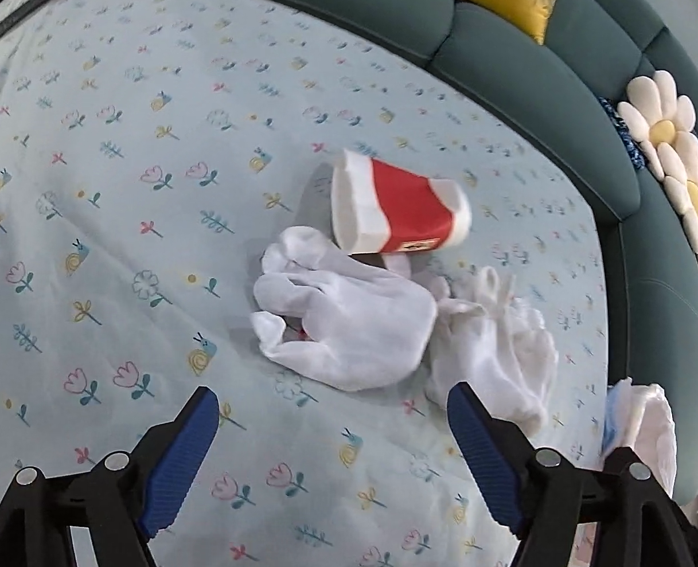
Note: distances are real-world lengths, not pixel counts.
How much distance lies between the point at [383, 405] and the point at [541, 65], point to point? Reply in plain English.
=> I get 0.919 metres.
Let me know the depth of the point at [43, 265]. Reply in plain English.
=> 0.148 metres.
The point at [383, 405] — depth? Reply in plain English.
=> The point at [383, 405] sits about 0.202 metres away.
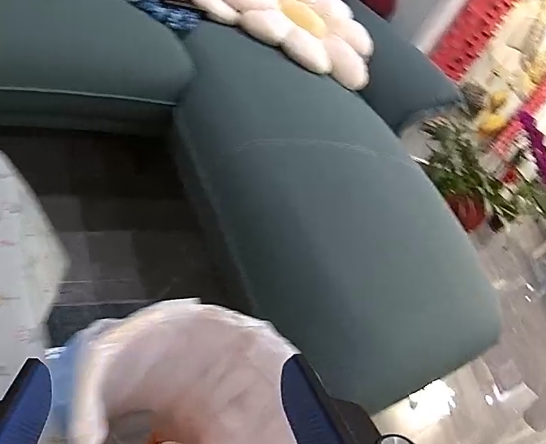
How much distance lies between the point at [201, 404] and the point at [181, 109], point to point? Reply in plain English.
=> I get 0.648 metres.
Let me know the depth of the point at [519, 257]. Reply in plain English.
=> 3.213 metres.
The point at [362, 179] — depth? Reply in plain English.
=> The point at [362, 179] sits about 0.903 metres away.
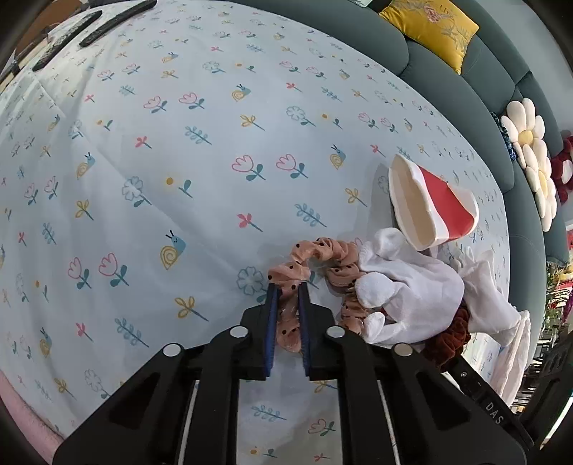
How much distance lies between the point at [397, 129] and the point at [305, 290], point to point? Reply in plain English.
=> I get 0.206 metres.
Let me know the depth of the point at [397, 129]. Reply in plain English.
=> 0.203 metres.
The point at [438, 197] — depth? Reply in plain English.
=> The point at [438, 197] sits about 0.150 metres away.
